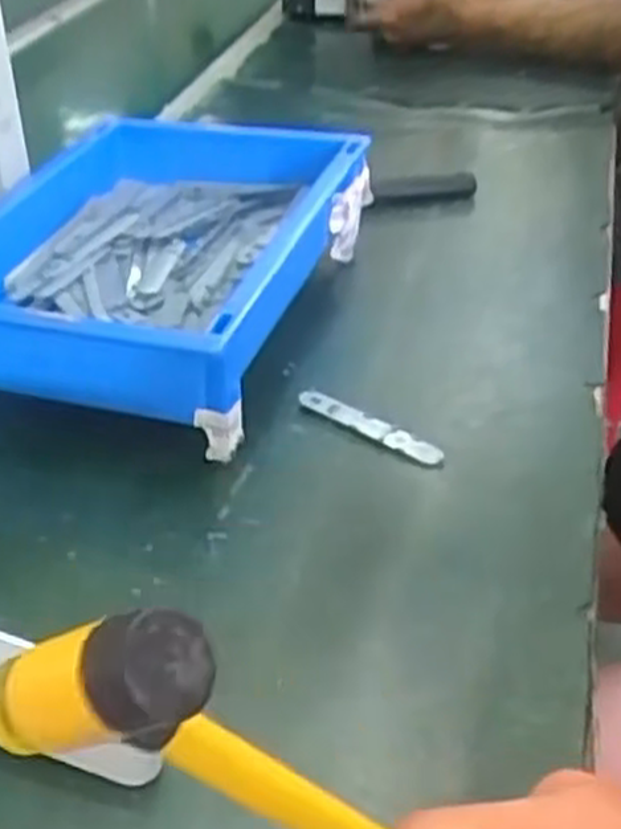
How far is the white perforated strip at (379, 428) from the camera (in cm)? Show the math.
Edge pixels: (299, 394), (442, 461)
Actual size ≈ 9.2 cm
Size in pixels = √((442 - 299)² + (461 - 394)²) = 158 px
Focal length ≈ 1020 px
Distance = focal length · actual size / size in pixels = 1020 · 9.2 / 158 = 59.4 cm
